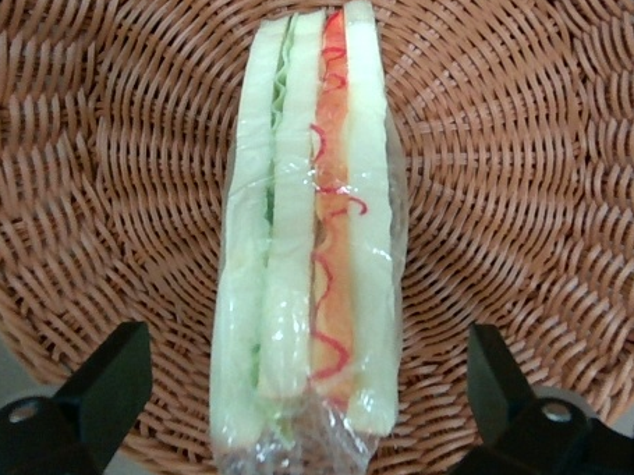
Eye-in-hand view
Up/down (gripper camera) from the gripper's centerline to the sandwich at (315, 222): up
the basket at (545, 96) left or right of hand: right
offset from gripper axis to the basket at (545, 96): right by 9.2 cm; up by 6.7 cm
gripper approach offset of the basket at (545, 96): 7.2 cm
